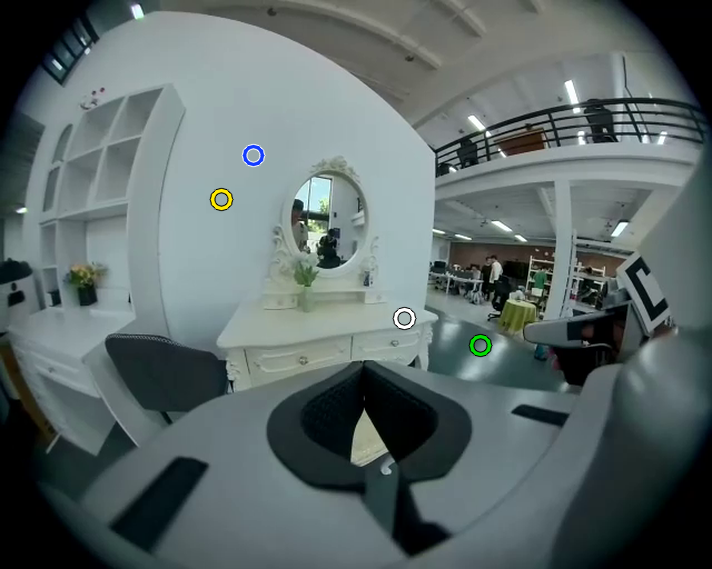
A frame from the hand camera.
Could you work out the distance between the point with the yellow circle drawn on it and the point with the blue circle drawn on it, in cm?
roughly 28.1 centimetres
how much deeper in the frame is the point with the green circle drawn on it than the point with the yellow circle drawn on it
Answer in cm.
roughly 138.7 centimetres
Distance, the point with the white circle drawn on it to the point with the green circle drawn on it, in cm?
roughly 211.9 centimetres
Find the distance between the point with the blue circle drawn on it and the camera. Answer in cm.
roughly 66.3 centimetres
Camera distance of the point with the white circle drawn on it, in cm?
roughly 79.1 centimetres
